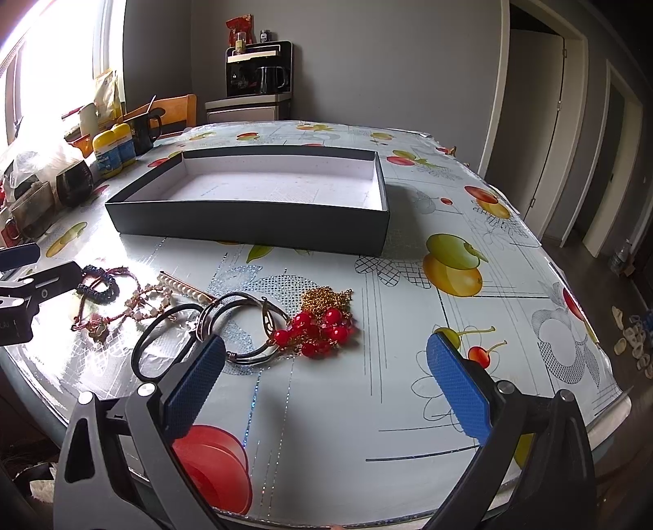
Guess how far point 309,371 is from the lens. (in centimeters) Around 12.5 cm.
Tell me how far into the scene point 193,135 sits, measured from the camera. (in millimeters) The camera is 587 mm from point 193,135.
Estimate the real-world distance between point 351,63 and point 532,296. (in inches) It's about 58.9 in.
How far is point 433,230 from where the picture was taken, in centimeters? 23.3 cm.
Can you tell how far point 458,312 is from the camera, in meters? It's 0.156 m away.
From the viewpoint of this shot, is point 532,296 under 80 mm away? no
